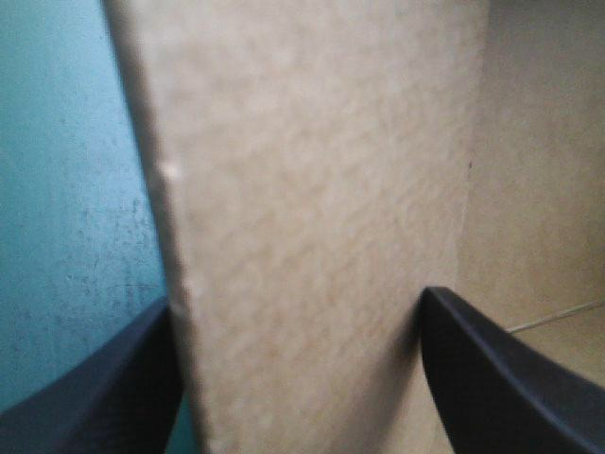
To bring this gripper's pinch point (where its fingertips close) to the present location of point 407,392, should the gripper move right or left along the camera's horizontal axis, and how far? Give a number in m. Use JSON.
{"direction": "right", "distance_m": 0.028}

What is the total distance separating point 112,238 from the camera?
316 mm

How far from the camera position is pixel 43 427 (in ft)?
0.216

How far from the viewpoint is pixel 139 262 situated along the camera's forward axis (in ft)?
1.039

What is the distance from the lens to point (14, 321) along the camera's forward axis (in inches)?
11.08

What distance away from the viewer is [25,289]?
289mm

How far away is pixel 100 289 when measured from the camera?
0.303 metres

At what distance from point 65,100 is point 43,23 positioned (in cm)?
6.6

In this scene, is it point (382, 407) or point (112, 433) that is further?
point (382, 407)

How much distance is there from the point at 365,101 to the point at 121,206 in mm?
283

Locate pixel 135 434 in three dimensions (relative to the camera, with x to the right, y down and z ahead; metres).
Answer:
(-0.030, 0.042, 0.086)

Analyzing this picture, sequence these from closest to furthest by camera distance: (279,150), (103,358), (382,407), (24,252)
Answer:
(279,150), (103,358), (382,407), (24,252)

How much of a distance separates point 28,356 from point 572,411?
296 mm

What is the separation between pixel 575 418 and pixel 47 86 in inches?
14.32

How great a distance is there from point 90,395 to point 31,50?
339mm

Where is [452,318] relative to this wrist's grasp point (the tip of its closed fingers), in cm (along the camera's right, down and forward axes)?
(3.1, -0.7, -2.1)

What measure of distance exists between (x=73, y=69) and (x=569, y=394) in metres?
0.366

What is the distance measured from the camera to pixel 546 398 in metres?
0.070

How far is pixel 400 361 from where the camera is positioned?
0.382ft

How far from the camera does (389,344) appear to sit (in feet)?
0.355

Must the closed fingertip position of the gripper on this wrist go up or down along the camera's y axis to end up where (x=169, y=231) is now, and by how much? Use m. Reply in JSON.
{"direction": "up", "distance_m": 0.028}

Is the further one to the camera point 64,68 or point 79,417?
point 64,68

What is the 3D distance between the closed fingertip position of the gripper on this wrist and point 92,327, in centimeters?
22.3

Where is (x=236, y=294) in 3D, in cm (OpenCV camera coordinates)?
(-0.8, 1.2, 6.2)

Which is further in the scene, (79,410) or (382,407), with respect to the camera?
(382,407)

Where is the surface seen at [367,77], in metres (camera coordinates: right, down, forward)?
(0.011, -0.020, 0.075)

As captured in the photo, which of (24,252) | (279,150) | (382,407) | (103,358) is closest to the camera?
(279,150)
